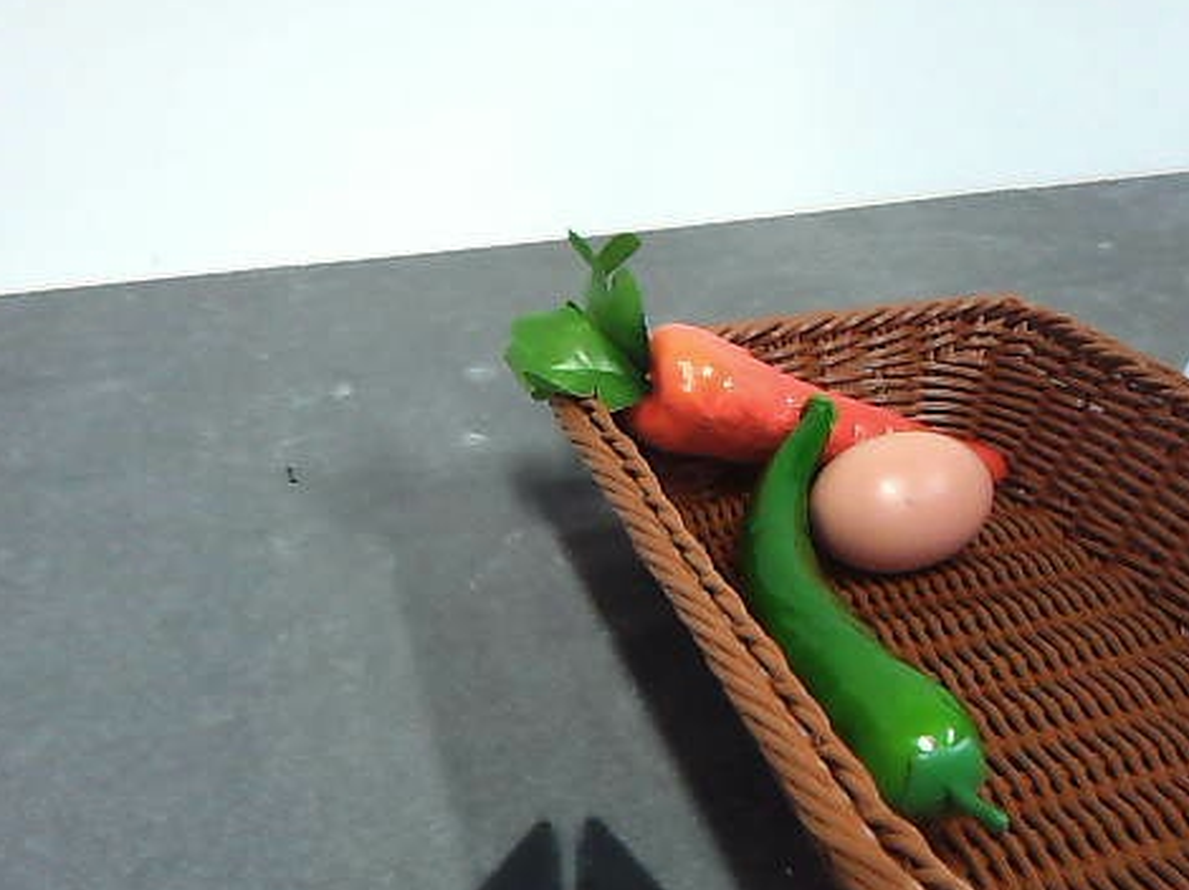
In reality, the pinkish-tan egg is 5.7 cm wide.
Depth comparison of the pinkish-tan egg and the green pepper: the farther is the pinkish-tan egg.
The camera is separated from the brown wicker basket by 31.1 cm.
